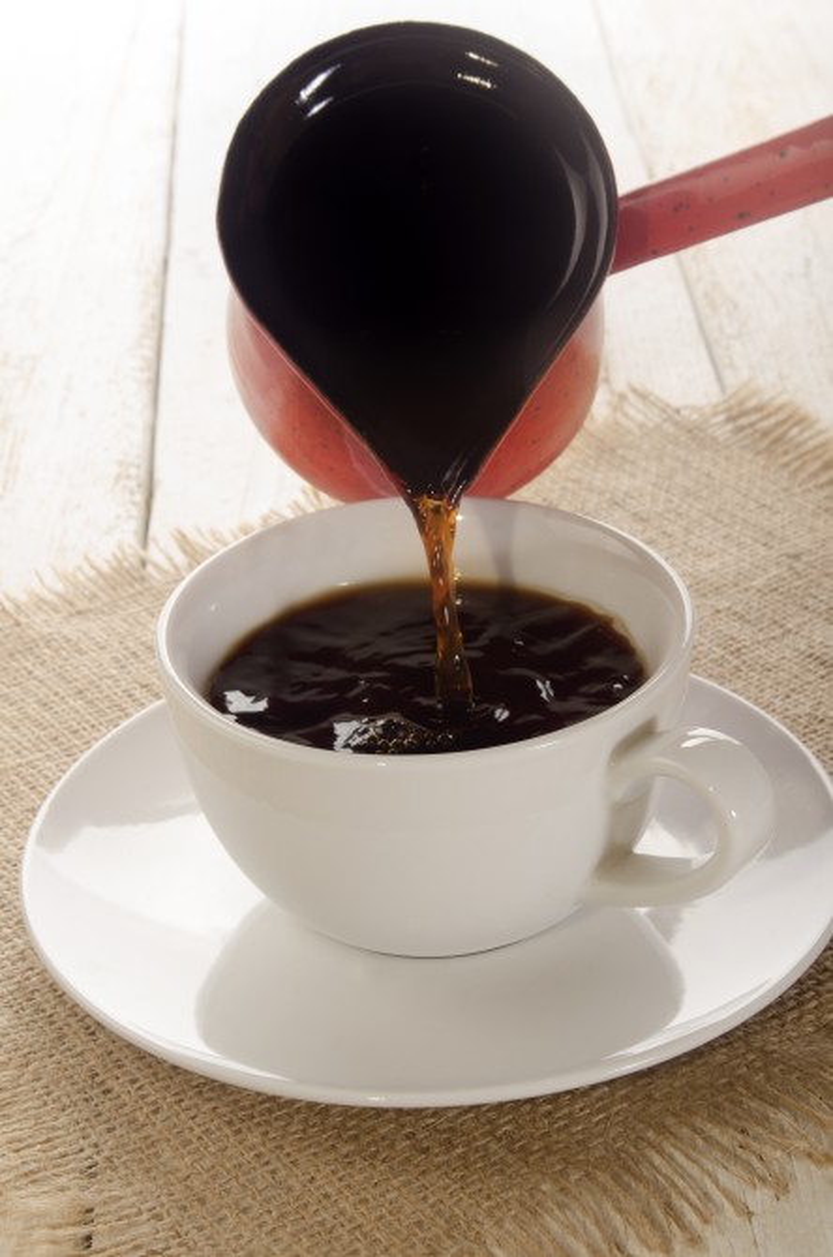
the cup handle at (721,798) z-depth:
46.3 centimetres
nearest to cam (the surface at (575,565)|the cup rim at (411,760)):
The cup rim at (411,760)
the white coffee cup observed depth:
45.4 centimetres
line length the white coffee cup at (456,803) to the cup handle at (721,798):
4.7 centimetres
depth reading for the surface at (256,580):
52.9 centimetres
the surface at (471,922) depth:
47.2 centimetres
line length the cup rim at (411,760) to the surface at (256,580):
9.1 centimetres
